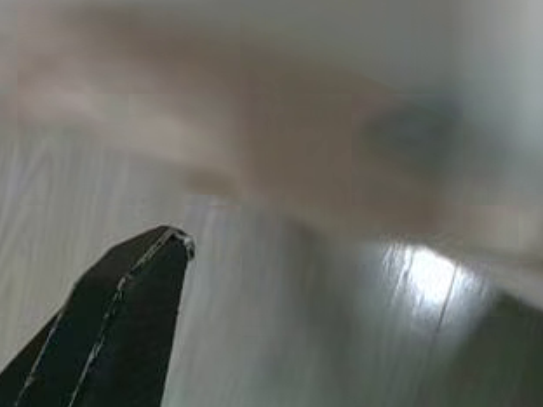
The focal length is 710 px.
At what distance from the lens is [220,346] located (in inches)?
24.56

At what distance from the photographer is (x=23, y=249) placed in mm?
665

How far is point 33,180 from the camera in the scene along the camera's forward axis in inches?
25.91

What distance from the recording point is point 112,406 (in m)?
0.081

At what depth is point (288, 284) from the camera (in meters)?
0.602

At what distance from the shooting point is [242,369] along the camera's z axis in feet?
2.031

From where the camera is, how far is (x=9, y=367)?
78mm

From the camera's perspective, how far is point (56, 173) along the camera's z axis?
25.42 inches

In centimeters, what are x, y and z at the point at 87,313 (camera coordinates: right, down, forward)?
(-2.0, 1.2, 8.3)

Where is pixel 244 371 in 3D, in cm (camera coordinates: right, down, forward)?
(-2.1, 14.3, 61.9)

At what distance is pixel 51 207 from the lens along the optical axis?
65.0 centimetres

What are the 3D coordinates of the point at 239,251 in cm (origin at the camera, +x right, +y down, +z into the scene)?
(-2.5, 4.0, 61.3)
